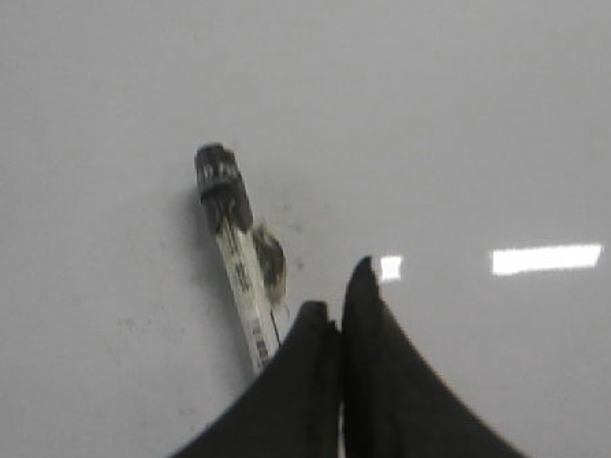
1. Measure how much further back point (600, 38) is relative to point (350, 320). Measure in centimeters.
Looks like 22.3 centimeters.
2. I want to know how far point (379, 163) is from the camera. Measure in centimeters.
I'd estimate 32.9 centimeters.
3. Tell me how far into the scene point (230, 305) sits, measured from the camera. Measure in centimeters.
About 32.4 centimeters.
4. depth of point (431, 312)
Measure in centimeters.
That's 32.2 centimeters.
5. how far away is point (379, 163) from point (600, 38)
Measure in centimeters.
13.1 centimeters or so.
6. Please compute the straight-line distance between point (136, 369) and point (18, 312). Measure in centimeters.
Approximately 6.2 centimeters.
